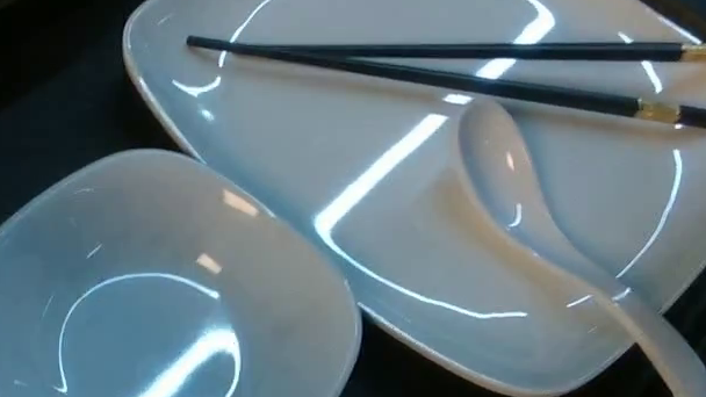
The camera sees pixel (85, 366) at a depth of 351 millimetres.
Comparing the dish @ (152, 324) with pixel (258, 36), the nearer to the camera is the dish @ (152, 324).
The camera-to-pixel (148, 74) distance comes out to 417 millimetres.
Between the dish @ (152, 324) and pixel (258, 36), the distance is 154 millimetres.
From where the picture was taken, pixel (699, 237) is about 458 millimetres away.
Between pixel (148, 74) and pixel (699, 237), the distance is 238 millimetres.
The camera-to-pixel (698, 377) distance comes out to 401 millimetres.
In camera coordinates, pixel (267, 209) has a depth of 383 millimetres.
